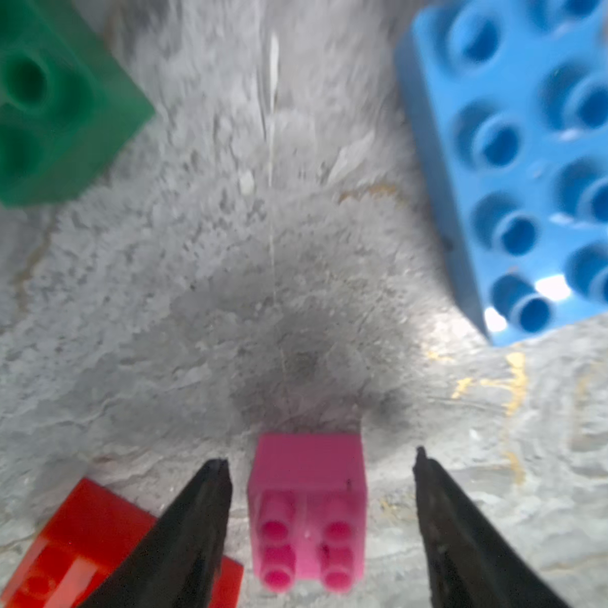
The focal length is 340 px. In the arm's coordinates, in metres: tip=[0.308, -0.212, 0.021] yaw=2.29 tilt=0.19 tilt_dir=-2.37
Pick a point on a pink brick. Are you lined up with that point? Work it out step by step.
Pink brick: at (308, 505)
Going straight down, the gripper lands at: (324, 480)
Offset right in the picture ≈ -0.004 m
Offset up in the picture ≈ 0.001 m
Picture right, in the arm's axes = (cos(yaw), sin(yaw)) = (cos(2.29), sin(2.29)) = (-0.659, 0.752)
Picture up, in the arm's axes = (-sin(yaw), cos(yaw)) = (-0.752, -0.659)
Move = offset right × picture right + offset up × picture up = -0.004 × (-0.659, 0.752) + 0.001 × (-0.752, -0.659) = (0.002, -0.004) m
Target = tip + move = (0.308, -0.212) + (0.002, -0.004) = (0.310, -0.216) m
Length of the move = √(0.002² + (-0.004)²) = 0.004 m
Lined up (within 0.02 m)? 0.004 < 0.02, so yes
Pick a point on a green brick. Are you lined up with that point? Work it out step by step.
Green brick: at (2, 89)
Going straight down, the gripper lands at: (324, 480)
Offset right in the picture ≈ -0.054 m
Offset up in the picture ≈ 0.090 m
Picture right, in the arm's axes = (cos(yaw), sin(yaw)) = (cos(2.29), sin(2.29)) = (-0.659, 0.752)
Picture up, in the arm's axes = (-sin(yaw), cos(yaw)) = (-0.752, -0.659)
Move = offset right × picture right + offset up × picture up = -0.054 × (-0.659, 0.752) + 0.090 × (-0.752, -0.659) = (-0.032, -0.100) m
Target = tip + move = (0.308, -0.212) + (-0.032, -0.100) = (0.276, -0.312) m
Length of the move = √((-0.032)² + (-0.100)²) = 0.105 m
Lined up (within 0.02 m)? 0.105 ≥ 0.02, so no
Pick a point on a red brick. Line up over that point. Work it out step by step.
Red brick: at (76, 547)
Going straight down, the gripper lands at: (324, 480)
Offset right in the picture ≈ -0.070 m
Offset up in the picture ≈ -0.018 m
Picture right, in the arm's axes = (cos(yaw), sin(yaw)) = (cos(2.29), sin(2.29)) = (-0.659, 0.752)
Picture up, in the arm's axes = (-sin(yaw), cos(yaw)) = (-0.752, -0.659)
Move = offset right × picture right + offset up × picture up = -0.070 × (-0.659, 0.752) + (-0.018) × (-0.752, -0.659) = (0.060, -0.041) m
Target = tip + move = (0.308, -0.212) + (0.060, -0.041) = (0.368, -0.253) m
Length of the move = √(0.060² + (-0.041)²) = 0.073 m
Lined up already (within 0.02 m)? 0.073 ≥ 0.02, so no
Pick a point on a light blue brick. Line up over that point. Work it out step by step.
Light blue brick: at (524, 168)
Going straight down, the gripper lands at: (324, 480)
Offset right in the picture ≈ 0.038 m
Offset up in the picture ≈ 0.077 m
Picture right, in the arm's axes = (cos(yaw), sin(yaw)) = (cos(2.29), sin(2.29)) = (-0.659, 0.752)
Picture up, in the arm's axes = (-sin(yaw), cos(yaw)) = (-0.752, -0.659)
Move = offset right × picture right + offset up × picture up = 0.038 × (-0.659, 0.752) + 0.077 × (-0.752, -0.659) = (-0.083, -0.022) m
Target = tip + move = (0.308, -0.212) + (-0.083, -0.022) = (0.225, -0.234) m
Length of the move = √((-0.083)² + (-0.022)²) = 0.086 m
Lined up already (within 0.02 m)? 0.086 ≥ 0.02, so no
